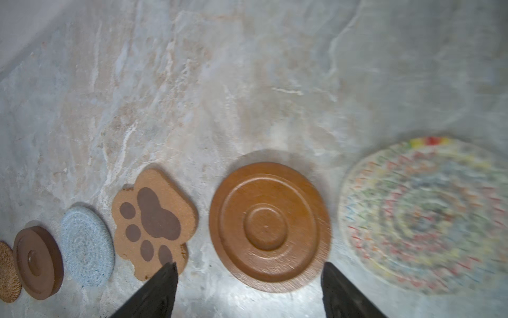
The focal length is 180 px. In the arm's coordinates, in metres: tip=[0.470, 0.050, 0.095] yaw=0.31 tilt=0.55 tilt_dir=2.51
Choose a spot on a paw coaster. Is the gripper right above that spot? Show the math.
Paw coaster: at (154, 213)
Going straight down, the gripper lands at: (269, 227)
Error right in the picture: about -0.131 m
Error up in the picture: about 0.003 m
Picture right, in the arm's axes = (cos(yaw), sin(yaw)) = (cos(0.31), sin(0.31)) = (0.952, 0.305)
Picture up, in the arm's axes = (-sin(yaw), cos(yaw)) = (-0.305, 0.952)
Move = error right * picture right + error up * picture up = -0.131 * (0.952, 0.305) + 0.003 * (-0.305, 0.952) = (-0.126, -0.037) m
Target = tip + move = (0.470, 0.050) + (-0.126, -0.037) = (0.344, 0.013) m
Distance to move = sqrt((-0.126)^2 + (-0.037)^2) = 0.131 m
Lined up (within 0.02 m)? 0.131 >= 0.02, so no
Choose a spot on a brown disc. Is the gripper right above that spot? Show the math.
Brown disc: at (270, 234)
Going straight down, the gripper lands at: (269, 227)
Error right in the picture: about 0.001 m
Error up in the picture: about -0.006 m
Picture right, in the arm's axes = (cos(yaw), sin(yaw)) = (cos(0.31), sin(0.31)) = (0.952, 0.305)
Picture up, in the arm's axes = (-sin(yaw), cos(yaw)) = (-0.305, 0.952)
Move = error right * picture right + error up * picture up = 0.001 * (0.952, 0.305) + (-0.006) * (-0.305, 0.952) = (0.003, -0.005) m
Target = tip + move = (0.470, 0.050) + (0.003, -0.005) = (0.473, 0.045) m
Distance to move = sqrt(0.003^2 + (-0.005)^2) = 0.006 m
Lined up (within 0.02 m)? 0.006 < 0.02, so yes
